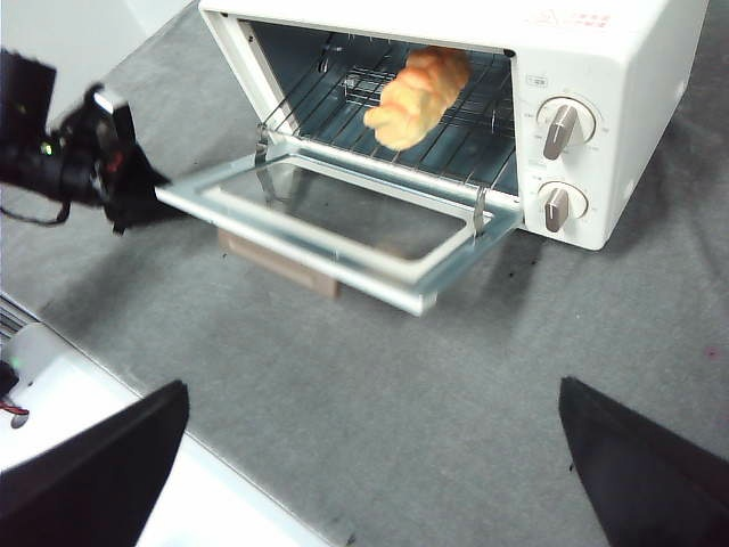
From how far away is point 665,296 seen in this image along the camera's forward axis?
0.404 m

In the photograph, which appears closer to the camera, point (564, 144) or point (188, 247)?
point (564, 144)

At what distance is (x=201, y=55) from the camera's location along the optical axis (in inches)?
32.21

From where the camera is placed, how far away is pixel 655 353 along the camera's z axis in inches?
15.04

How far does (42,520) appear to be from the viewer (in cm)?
7.6

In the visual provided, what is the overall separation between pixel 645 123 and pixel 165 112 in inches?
25.02

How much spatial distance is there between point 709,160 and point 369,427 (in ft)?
1.255

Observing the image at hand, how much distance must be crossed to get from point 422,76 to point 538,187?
129 millimetres

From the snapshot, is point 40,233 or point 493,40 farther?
point 40,233

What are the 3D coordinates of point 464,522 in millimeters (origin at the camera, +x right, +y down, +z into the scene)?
(62, 171, 352)

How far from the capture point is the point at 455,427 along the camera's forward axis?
388mm

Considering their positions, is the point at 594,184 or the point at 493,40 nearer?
the point at 493,40

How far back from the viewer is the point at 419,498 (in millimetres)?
367

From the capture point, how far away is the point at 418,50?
42.7 cm

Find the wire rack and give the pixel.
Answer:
(456, 137)

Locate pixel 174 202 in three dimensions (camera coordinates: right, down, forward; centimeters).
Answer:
(-17.9, -6.3, 46.4)

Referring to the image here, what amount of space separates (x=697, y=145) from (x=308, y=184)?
1.276 ft

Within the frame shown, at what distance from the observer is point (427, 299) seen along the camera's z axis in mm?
346
